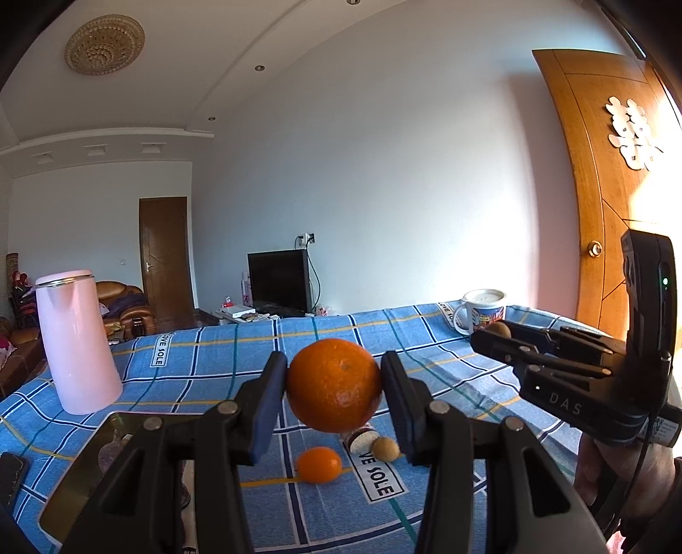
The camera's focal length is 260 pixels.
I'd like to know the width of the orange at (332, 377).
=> The orange at (332, 377) is approximately 40 mm in width.
